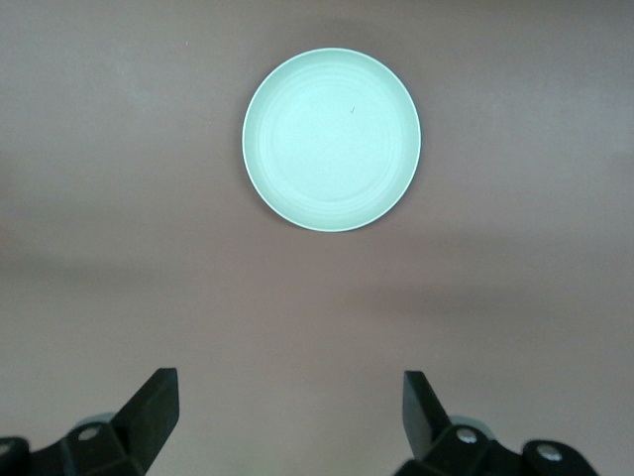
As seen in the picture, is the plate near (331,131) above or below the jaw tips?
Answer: Above
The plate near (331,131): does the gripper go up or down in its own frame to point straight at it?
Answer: Up
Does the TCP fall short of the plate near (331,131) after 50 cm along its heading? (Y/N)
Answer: N
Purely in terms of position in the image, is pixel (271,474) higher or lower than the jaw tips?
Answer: Lower
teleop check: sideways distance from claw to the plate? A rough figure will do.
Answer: Right by 3 cm
